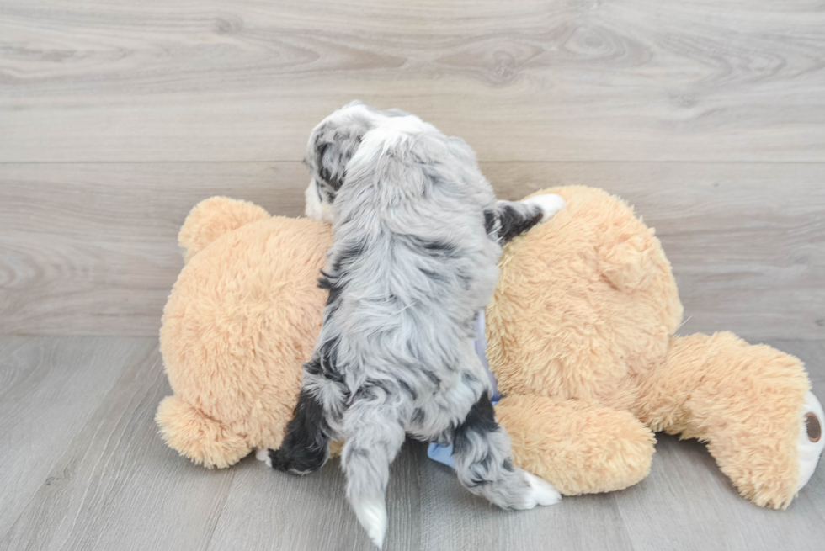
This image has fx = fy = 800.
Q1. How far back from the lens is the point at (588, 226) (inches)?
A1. Its depth is about 29.5 inches.

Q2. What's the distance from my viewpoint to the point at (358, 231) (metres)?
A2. Approximately 0.653 metres.

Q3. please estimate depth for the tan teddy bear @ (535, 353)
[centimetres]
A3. About 74.9 centimetres.

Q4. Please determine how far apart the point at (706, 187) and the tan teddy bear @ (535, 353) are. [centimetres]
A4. About 29.5 centimetres.

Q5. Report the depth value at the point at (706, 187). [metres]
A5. Somewhere near 0.872 metres.

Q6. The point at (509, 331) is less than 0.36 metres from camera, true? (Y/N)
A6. N

